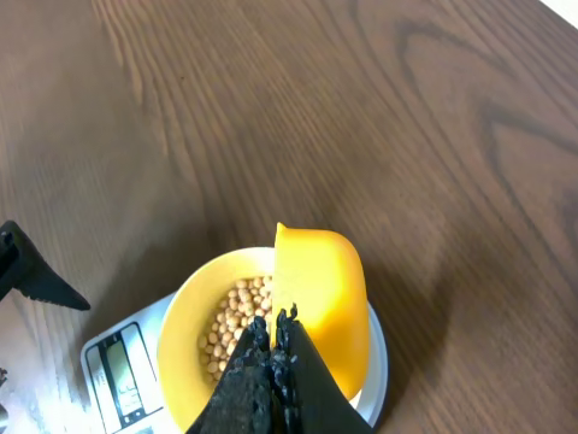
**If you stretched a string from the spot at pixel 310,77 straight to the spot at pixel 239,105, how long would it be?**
7.2 cm

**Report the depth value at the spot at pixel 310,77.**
36.7 cm

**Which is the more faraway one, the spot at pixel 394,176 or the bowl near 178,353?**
The spot at pixel 394,176

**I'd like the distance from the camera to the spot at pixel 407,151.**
32.8 cm

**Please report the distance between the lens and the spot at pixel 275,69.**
37.7 cm

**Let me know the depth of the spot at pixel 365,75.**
35.7 cm

